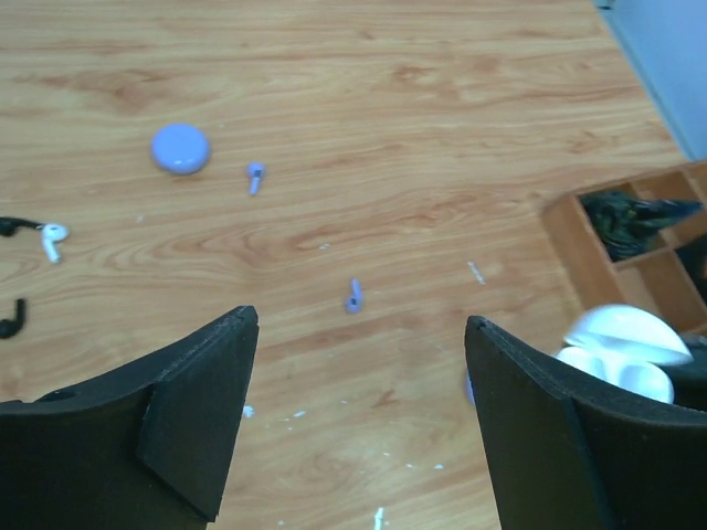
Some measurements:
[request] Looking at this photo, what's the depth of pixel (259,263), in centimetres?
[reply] 39.0 centimetres
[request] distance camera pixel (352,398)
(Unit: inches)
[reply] 14.4 inches
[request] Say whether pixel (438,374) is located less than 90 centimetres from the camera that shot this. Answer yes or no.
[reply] Yes
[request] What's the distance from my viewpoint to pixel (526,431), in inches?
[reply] 3.7 inches
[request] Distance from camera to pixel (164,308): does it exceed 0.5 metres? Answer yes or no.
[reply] No
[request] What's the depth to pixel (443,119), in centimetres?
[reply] 50.4 centimetres
